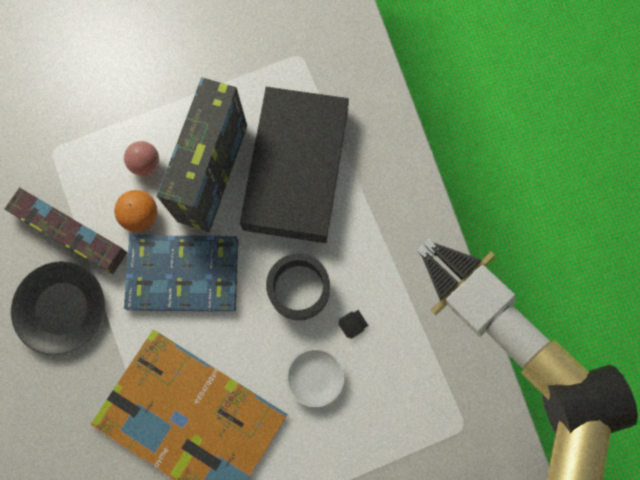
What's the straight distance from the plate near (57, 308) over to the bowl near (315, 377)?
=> 418 millimeters.
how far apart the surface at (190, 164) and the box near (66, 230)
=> 248 millimeters.
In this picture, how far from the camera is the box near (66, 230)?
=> 1145 millimeters.
